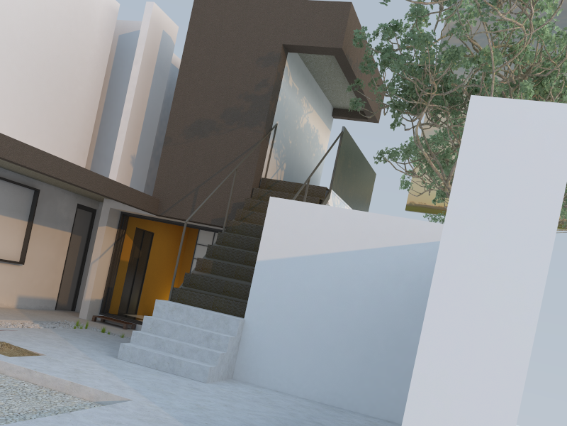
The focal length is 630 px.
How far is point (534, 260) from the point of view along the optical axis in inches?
112

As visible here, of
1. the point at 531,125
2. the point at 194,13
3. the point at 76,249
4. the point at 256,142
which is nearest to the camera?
the point at 531,125

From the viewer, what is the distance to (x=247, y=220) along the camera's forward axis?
373 inches

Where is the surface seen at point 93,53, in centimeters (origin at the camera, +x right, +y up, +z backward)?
(-341, 283, -1149)

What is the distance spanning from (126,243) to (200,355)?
5369 mm

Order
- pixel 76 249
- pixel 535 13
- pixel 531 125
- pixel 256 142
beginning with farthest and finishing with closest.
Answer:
pixel 76 249, pixel 256 142, pixel 535 13, pixel 531 125

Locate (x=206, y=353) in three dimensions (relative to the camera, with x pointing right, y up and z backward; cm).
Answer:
(-87, -159, -693)

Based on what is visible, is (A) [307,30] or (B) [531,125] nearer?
(B) [531,125]

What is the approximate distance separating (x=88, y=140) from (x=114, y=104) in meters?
1.17

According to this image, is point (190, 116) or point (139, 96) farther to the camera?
point (139, 96)

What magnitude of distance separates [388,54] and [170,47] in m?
5.26

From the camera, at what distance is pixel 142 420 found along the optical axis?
4467mm

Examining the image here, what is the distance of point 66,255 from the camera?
11513 millimetres

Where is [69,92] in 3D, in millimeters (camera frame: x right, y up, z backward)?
(-3698, 2064, -11019)

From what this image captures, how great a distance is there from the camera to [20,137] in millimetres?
10040

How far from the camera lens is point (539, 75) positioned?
26.0 feet

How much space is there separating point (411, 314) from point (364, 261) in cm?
79

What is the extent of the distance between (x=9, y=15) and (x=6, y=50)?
51 centimetres

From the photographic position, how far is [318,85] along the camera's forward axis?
12442mm

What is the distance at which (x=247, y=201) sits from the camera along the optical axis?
979 centimetres

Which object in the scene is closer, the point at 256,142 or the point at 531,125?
the point at 531,125

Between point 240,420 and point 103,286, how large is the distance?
22.2ft

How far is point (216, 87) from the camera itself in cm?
1058
